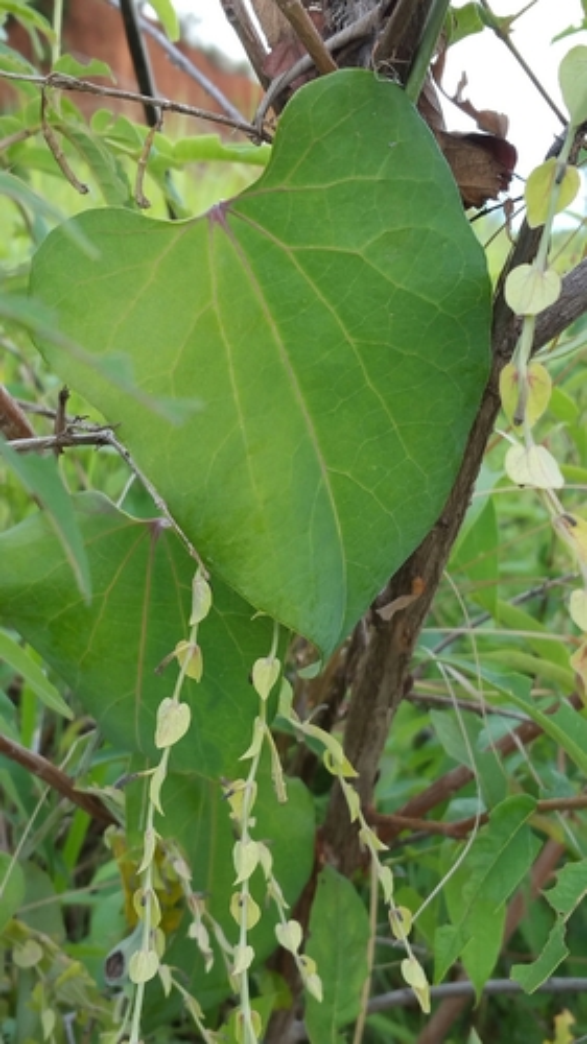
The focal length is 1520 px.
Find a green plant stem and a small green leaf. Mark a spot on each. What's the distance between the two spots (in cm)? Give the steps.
Green plant stem: pixel (539, 264), depth ≈ 30.2 cm
Small green leaf: pixel (546, 188), depth ≈ 30.6 cm
Gap in the image plane ≈ 1.6 cm
Depth gap = 30.6 - 30.2 = 0.4 cm
Straight-line distance = √(gap in the image plane² + depth gap²) = √(1.6² + 0.4²) = 1.6 cm
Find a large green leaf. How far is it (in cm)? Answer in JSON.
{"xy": [295, 353], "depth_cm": 33.9}
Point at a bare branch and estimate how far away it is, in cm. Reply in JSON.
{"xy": [308, 63], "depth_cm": 35.3}
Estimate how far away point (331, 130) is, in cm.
33.4
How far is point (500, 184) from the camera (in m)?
0.356
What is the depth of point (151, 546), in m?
0.386
